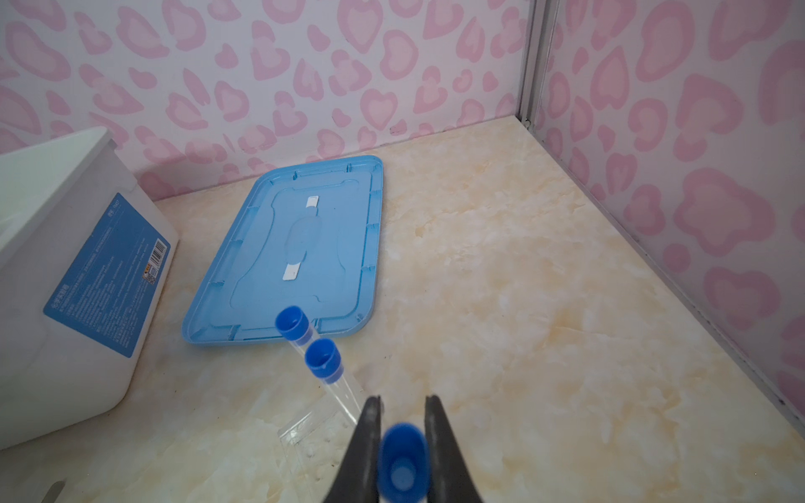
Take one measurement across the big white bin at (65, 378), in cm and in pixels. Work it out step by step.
Actual size ≈ 33.3 cm
Edges: (88, 129), (88, 417)
Apparent size = 417 − 129 = 288 px
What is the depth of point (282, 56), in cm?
47.6
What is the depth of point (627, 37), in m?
0.35
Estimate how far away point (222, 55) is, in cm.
46.5
